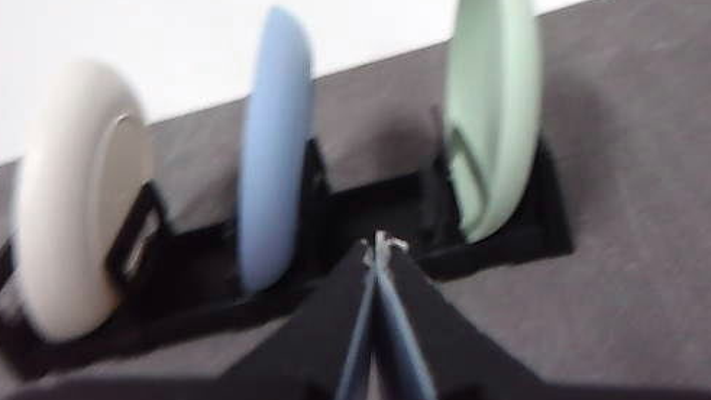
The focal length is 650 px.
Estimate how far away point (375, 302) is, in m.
0.111
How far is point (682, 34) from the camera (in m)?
0.640
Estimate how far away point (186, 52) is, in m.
0.787
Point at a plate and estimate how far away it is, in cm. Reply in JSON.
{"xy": [80, 194], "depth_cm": 39.3}
